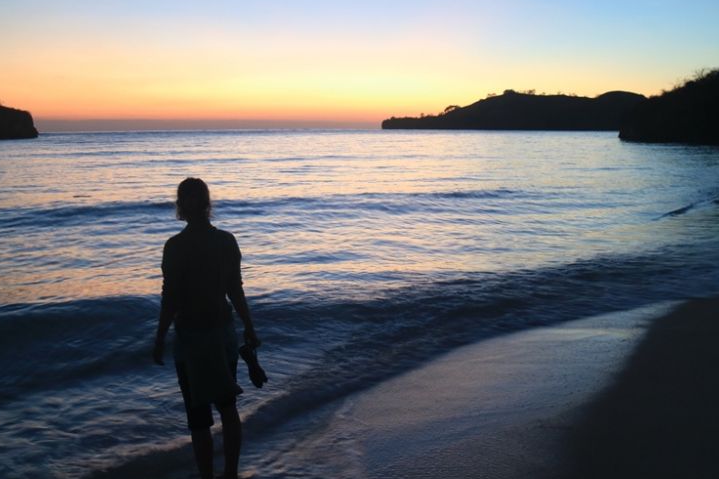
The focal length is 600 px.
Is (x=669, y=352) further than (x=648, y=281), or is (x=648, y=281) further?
(x=648, y=281)

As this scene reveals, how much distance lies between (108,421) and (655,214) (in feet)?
63.2

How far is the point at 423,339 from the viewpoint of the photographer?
7.32m

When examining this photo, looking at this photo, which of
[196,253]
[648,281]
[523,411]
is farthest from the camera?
[648,281]

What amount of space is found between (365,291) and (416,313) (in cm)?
139

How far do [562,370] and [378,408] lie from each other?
6.40 feet

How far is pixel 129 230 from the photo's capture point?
54.2ft

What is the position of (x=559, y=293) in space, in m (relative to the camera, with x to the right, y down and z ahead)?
(3.14, 0.85, 9.42)

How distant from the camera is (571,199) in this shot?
2459cm

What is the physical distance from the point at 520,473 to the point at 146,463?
103 inches

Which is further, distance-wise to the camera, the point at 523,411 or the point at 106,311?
the point at 106,311

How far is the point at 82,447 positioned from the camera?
15.1ft

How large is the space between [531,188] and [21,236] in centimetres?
2224

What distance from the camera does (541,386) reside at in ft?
17.8

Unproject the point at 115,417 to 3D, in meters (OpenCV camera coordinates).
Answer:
(-2.10, 1.53, 5.14)

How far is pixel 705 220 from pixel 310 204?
13.3 meters

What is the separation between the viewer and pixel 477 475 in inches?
152

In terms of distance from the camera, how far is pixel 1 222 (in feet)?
56.5

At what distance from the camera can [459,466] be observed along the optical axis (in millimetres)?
3984

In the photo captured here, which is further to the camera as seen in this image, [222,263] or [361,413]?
[361,413]

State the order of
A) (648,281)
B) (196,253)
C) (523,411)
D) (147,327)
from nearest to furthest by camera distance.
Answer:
(196,253)
(523,411)
(147,327)
(648,281)

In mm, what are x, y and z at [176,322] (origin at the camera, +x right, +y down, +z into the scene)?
(-1145, 519, 3747)

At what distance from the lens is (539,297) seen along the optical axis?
9202 mm
